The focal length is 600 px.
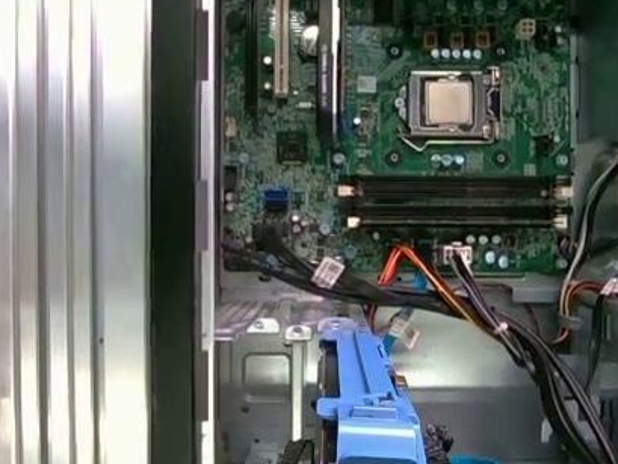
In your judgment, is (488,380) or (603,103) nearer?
(603,103)

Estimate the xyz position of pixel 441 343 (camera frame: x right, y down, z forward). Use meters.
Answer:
(0.097, 0.082, 0.433)

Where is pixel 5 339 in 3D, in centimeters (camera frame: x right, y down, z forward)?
(-22.3, 7.9, 44.4)

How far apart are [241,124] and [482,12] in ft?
0.613

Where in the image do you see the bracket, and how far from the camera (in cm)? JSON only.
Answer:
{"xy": [367, 413], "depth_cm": 13.5}

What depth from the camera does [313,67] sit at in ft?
1.361

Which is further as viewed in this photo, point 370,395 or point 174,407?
point 174,407

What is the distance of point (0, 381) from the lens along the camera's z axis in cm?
44.4

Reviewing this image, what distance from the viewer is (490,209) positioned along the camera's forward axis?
16.08 inches

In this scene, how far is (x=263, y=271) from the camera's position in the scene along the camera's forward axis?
0.369 metres

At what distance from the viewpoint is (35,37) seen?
0.442 m

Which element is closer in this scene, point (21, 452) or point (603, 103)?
point (603, 103)

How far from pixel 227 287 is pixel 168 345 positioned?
166 mm

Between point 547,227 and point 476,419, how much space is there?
14.9 cm

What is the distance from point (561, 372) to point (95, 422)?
1.066 ft

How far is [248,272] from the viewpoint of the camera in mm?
430

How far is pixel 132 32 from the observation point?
0.440 metres

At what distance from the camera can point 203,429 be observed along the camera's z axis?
269 mm
